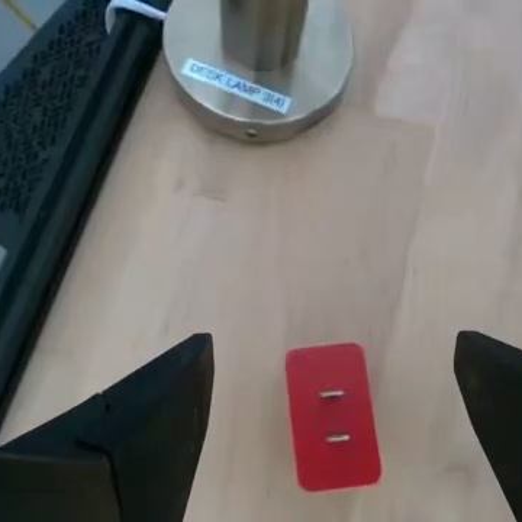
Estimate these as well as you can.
the red block gripper-relative location (inches): right: 0.1, down: 1.6, forward: 1.2
